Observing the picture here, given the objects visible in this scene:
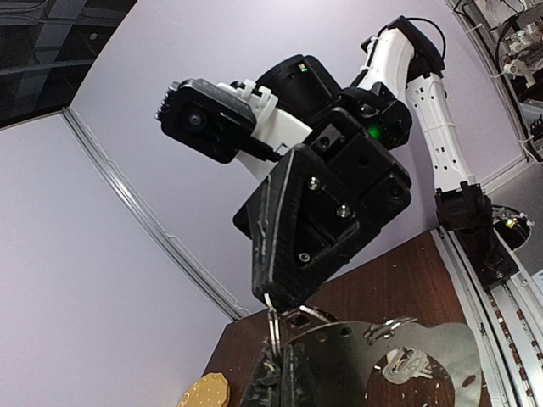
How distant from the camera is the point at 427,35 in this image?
473mm

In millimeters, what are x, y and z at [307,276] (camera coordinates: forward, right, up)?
(110, 11, -26)

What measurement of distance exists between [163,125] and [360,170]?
0.372 ft

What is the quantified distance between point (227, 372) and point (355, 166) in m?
0.706

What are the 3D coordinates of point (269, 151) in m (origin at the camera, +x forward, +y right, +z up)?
(0.171, -0.006, 0.037)

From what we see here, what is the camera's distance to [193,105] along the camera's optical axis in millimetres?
143

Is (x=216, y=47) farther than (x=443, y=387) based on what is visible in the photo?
Yes

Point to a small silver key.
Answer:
(403,365)

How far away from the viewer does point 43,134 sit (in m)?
0.665

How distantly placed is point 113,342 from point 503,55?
1.131 metres

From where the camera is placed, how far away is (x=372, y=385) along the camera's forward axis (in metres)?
0.381

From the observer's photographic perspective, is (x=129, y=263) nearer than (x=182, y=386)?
No

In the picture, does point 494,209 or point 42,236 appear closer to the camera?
point 494,209

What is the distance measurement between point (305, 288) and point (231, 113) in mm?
98

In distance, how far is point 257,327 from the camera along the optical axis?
2.537 feet

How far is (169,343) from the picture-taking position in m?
0.708

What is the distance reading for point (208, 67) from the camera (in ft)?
2.011

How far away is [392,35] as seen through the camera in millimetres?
343
